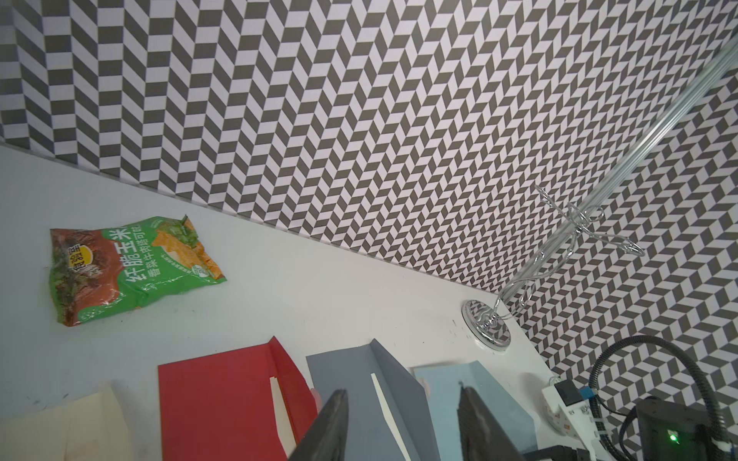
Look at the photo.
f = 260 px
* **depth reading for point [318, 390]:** 35.1 cm
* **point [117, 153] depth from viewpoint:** 41.7 cm
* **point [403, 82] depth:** 46.4 cm
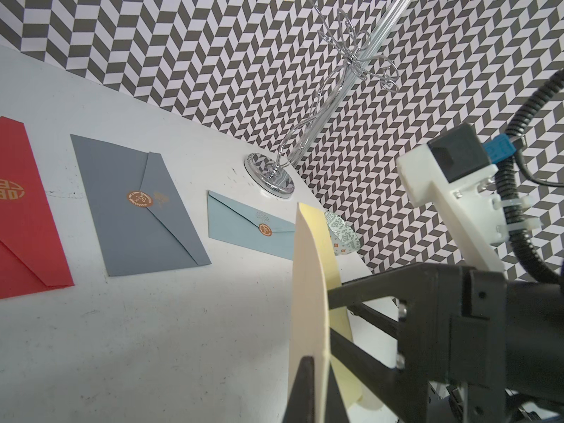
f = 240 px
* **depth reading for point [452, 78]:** 60.1 cm
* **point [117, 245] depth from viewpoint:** 28.2 cm
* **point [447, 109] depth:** 60.1 cm
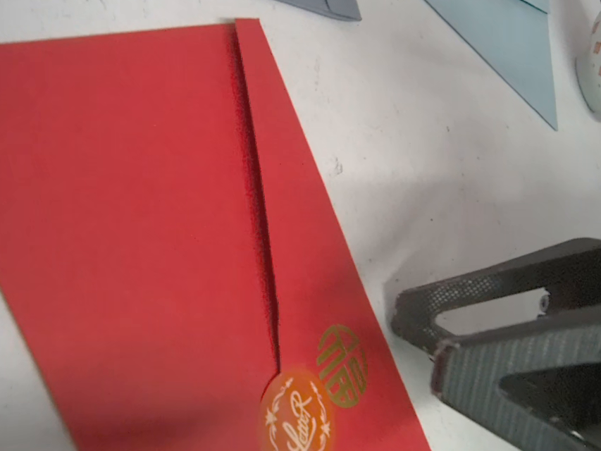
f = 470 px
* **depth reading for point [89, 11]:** 12.7 cm
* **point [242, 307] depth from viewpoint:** 13.8 cm
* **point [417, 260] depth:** 21.1 cm
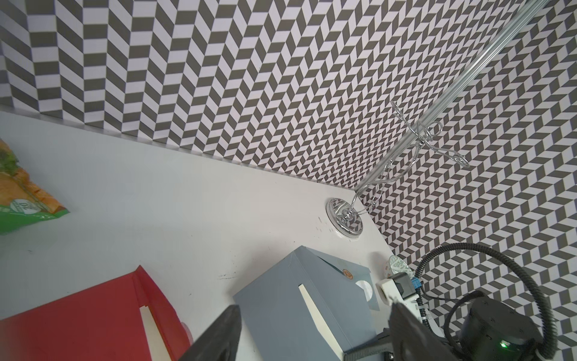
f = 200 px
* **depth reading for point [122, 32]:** 30.4 cm
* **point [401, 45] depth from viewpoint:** 50.8 cm
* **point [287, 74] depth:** 44.4 cm
